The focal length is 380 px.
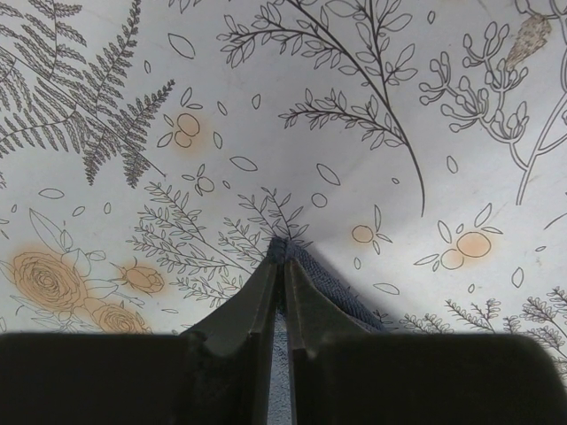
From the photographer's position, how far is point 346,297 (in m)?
0.17

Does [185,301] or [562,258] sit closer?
[562,258]

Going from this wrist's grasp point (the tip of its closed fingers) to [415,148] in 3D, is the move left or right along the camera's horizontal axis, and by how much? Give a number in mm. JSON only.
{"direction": "right", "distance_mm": 46}

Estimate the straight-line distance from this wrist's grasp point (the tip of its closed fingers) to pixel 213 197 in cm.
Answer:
3.8

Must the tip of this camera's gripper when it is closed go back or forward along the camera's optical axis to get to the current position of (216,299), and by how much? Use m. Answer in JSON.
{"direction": "forward", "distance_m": 0.033}

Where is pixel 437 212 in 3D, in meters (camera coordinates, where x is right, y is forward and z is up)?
(0.057, 0.141, 0.000)

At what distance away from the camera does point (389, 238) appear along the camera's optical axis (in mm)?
149

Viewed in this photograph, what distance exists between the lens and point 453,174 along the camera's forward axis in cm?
13.3

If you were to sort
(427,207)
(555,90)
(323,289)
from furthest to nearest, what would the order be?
(323,289)
(427,207)
(555,90)

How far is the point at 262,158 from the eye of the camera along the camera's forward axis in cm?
14.2

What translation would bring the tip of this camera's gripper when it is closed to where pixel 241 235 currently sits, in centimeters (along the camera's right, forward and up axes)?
(-1.7, 1.2, 1.2)

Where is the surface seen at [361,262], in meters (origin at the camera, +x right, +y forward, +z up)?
(0.032, 0.157, -0.021)

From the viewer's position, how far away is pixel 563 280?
0.15 meters

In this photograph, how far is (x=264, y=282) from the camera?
11.3 cm

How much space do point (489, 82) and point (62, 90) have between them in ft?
0.49

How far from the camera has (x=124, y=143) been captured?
0.15 meters

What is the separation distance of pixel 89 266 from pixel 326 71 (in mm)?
144

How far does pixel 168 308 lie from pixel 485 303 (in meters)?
0.15

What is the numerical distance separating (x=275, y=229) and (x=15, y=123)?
113 millimetres

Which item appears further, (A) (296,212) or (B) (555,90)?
(A) (296,212)

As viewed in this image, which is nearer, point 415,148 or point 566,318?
point 415,148

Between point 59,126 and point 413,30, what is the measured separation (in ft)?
0.44

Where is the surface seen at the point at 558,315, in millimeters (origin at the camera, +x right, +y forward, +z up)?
(114, 154, -43)

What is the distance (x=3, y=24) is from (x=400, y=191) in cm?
15.2

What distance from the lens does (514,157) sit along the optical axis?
0.414 feet

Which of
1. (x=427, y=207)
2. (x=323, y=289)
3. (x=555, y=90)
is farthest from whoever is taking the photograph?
(x=323, y=289)

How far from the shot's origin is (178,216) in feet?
0.53
